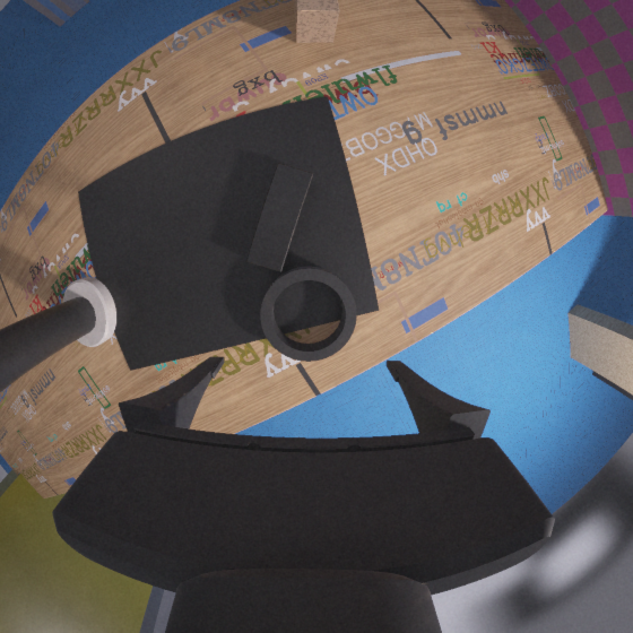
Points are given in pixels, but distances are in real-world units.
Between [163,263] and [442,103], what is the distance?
0.386 metres

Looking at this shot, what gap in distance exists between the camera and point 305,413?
4.336 ft

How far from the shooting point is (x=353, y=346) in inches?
12.76

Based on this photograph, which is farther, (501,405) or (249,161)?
(501,405)

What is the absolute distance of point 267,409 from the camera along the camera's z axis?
0.341m

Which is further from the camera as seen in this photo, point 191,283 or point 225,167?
point 191,283

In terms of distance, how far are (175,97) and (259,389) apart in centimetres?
37.5

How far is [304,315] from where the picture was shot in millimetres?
308

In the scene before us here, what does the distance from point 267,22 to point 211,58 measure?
8.6 centimetres

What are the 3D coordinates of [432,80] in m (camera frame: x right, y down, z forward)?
(0.143, -0.291, 0.237)

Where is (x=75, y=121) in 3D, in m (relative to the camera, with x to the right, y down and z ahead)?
(-0.334, -0.270, 0.213)

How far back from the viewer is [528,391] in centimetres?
141.8

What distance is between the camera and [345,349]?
32.5 cm

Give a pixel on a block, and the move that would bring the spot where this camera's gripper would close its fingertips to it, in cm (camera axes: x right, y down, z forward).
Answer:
(279, 217), offset (-2.8, -12.4, 7.7)

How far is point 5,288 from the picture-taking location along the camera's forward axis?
10.36 inches

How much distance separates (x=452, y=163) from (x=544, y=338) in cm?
165.4

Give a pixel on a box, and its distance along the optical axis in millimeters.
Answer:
[315,20], 176 millimeters

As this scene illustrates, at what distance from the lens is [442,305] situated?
12.49 inches

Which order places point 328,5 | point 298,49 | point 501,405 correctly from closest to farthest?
point 328,5 < point 298,49 < point 501,405
